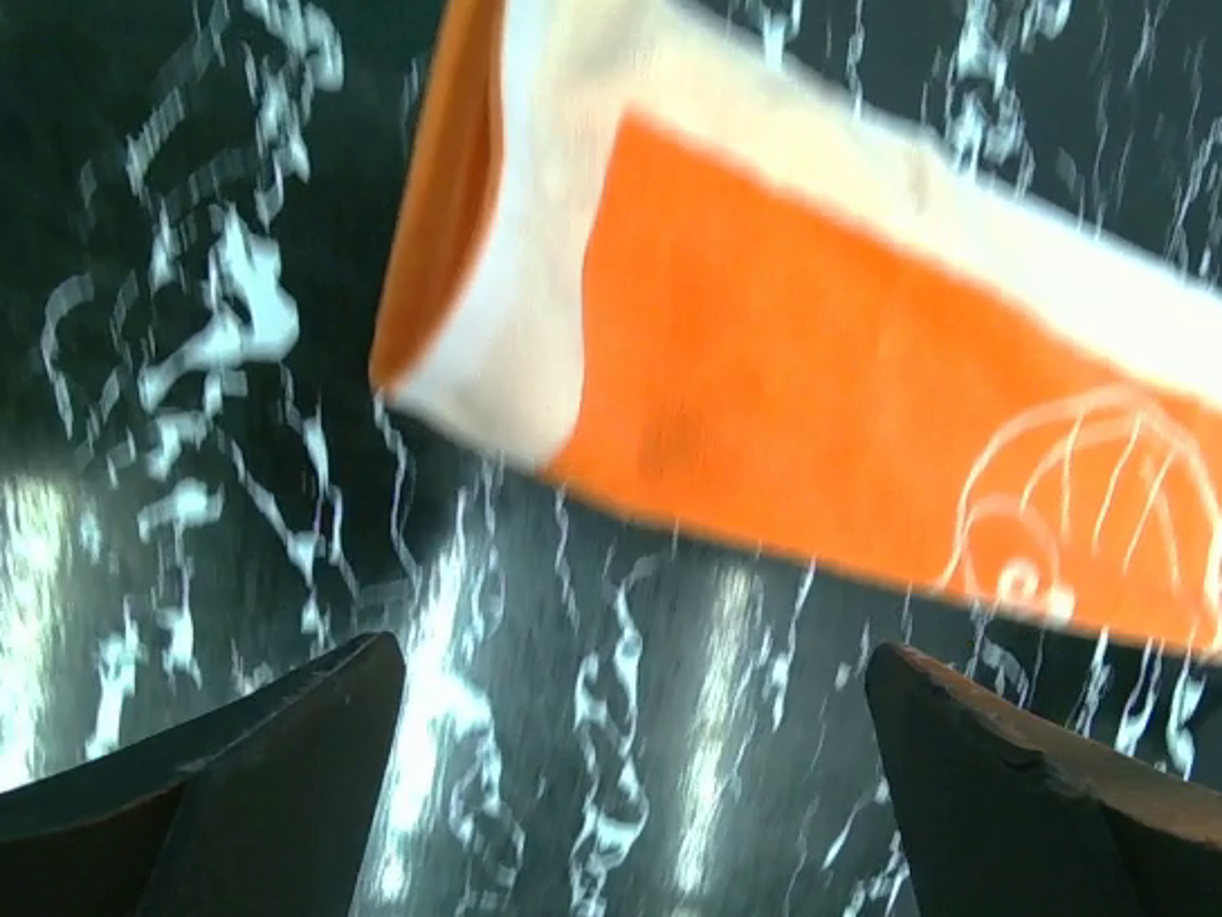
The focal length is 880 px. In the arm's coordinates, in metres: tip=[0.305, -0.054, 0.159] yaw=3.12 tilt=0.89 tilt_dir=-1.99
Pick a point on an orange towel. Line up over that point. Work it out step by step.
Orange towel: pixel (715, 297)
Where the gripper would land: (437, 577)
Error right in the image ~ 0.092 m
Error up in the image ~ 0.095 m
Image right, in the arm's axes = (cos(yaw), sin(yaw)) = (cos(3.12), sin(3.12)) = (-1.000, 0.022)
Image up, in the arm's axes = (-sin(yaw), cos(yaw)) = (-0.022, -1.000)
Move = error right * image right + error up * image up = 0.092 * (-1.000, 0.022) + 0.095 * (-0.022, -1.000) = (-0.094, -0.093) m
Target = tip + move = (0.305, -0.054) + (-0.094, -0.093) = (0.211, -0.147) m
Length of the move = sqrt((-0.094)**2 + (-0.093)**2) = 0.132 m
Already lined up (within 0.02 m)? 0.132 >= 0.02, so no
